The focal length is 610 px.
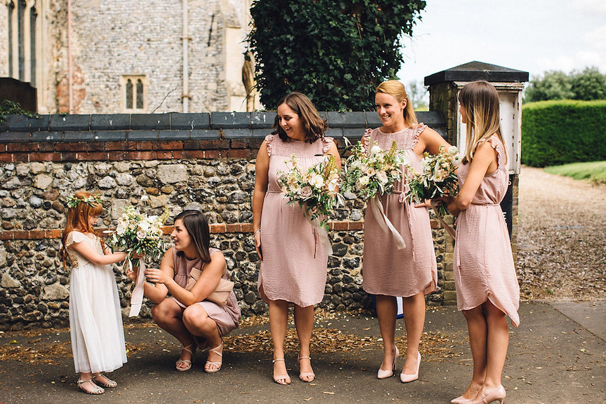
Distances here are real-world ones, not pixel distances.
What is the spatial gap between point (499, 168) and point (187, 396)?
251 cm

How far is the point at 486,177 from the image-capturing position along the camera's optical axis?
3.71 metres

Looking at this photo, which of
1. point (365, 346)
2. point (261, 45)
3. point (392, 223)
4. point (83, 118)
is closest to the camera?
point (392, 223)

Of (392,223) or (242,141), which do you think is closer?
(392,223)

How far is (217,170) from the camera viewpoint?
246 inches

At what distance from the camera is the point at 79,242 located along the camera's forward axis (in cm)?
419

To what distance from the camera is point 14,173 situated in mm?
6160

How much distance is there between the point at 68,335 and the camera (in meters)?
5.96

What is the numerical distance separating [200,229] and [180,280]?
0.44 metres

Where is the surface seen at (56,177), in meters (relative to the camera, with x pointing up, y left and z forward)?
(0.25, 2.50, 6.18)

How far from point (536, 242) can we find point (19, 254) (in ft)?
31.4

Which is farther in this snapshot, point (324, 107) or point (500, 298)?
point (324, 107)

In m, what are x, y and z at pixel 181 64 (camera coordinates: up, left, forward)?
(5.13, 4.54, 22.81)

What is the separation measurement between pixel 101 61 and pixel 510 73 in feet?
65.3

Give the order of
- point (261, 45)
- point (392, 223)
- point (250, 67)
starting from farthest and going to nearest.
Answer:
point (250, 67)
point (261, 45)
point (392, 223)

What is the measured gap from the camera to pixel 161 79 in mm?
23016

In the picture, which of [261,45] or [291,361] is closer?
[291,361]

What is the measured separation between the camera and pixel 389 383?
4.29m

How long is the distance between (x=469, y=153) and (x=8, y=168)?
15.3 ft

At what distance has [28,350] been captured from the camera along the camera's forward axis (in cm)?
541

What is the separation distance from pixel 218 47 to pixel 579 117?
16512 millimetres

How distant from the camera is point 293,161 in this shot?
4113mm

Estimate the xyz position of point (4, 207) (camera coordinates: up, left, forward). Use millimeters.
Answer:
(-61, 3025, 6188)
